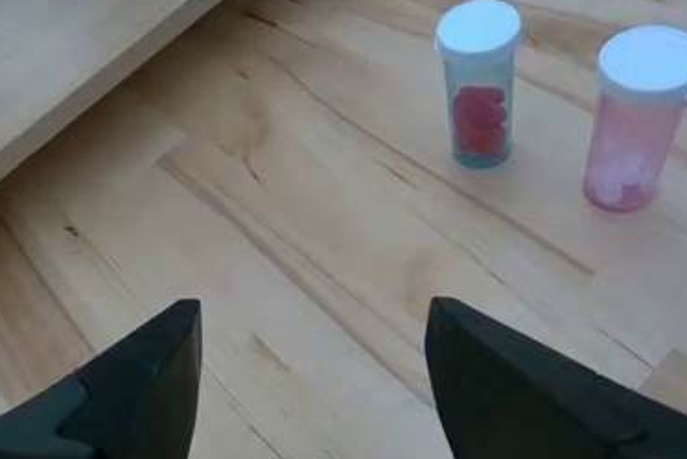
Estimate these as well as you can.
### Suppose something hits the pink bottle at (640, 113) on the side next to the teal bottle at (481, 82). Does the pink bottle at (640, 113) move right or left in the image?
right

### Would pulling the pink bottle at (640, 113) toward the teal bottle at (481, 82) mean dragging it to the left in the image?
yes

